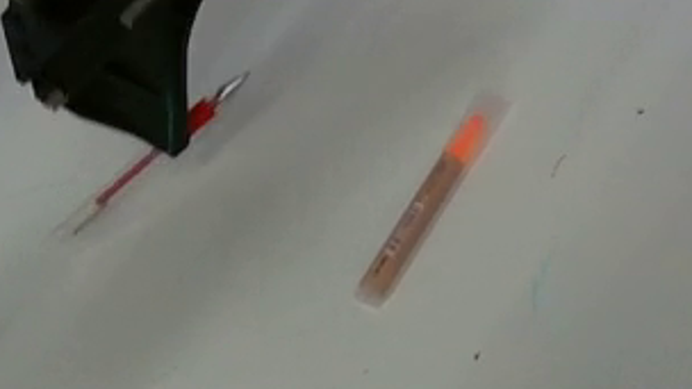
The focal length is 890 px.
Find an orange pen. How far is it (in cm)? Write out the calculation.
Position in the image: (467, 142)
Edge pixels: (366, 301), (495, 97)
Apparent span = √((495 − 366)² + (301 − 97)²) = 241 px
True span ≈ 11.9 cm
Distance = focal length × true span ÷ apparent span = 890 × 11.9 ÷ 241 = 43.9 cm
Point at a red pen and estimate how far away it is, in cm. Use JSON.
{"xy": [210, 108], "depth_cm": 47.8}
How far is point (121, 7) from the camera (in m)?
0.342
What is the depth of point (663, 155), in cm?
39.1
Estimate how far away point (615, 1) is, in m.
0.432
